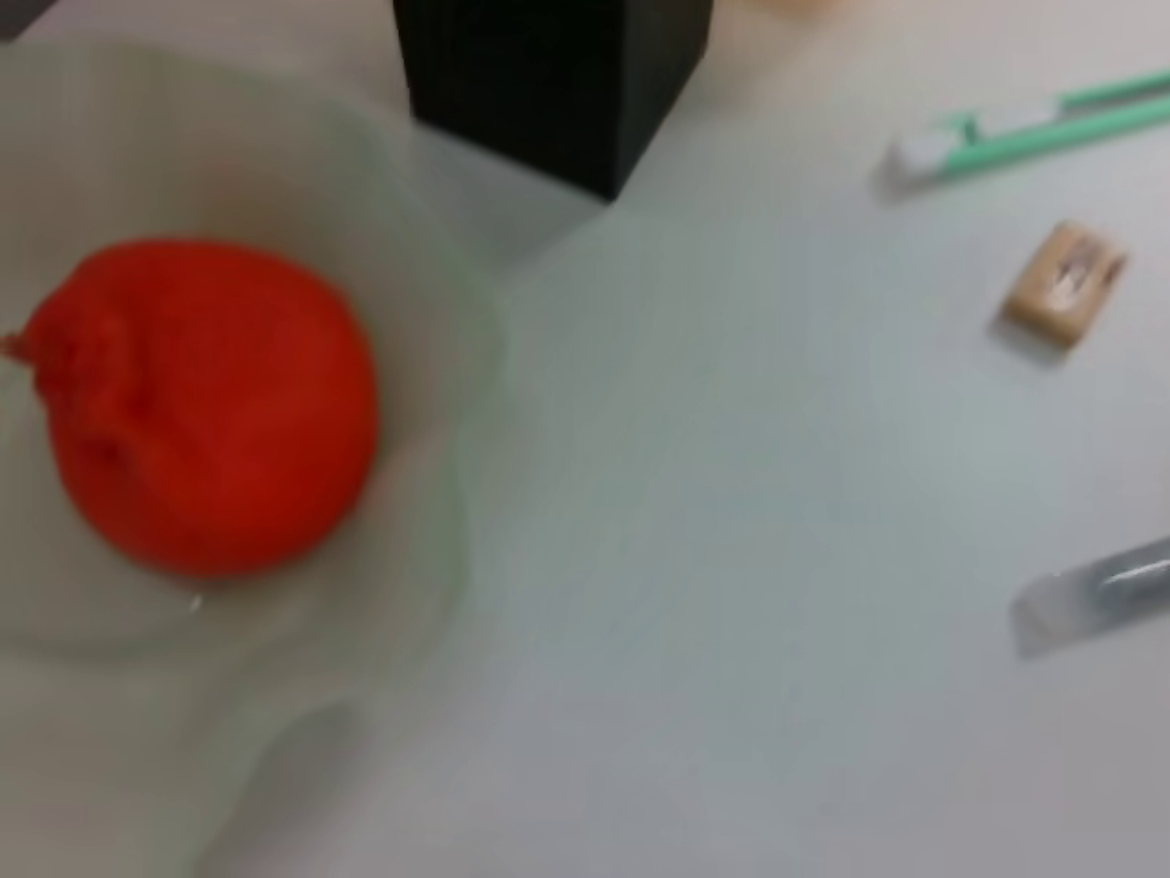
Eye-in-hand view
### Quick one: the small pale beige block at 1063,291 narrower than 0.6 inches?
No.

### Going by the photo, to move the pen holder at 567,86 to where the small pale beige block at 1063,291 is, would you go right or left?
Right.

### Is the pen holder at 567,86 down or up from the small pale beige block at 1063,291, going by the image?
Up.

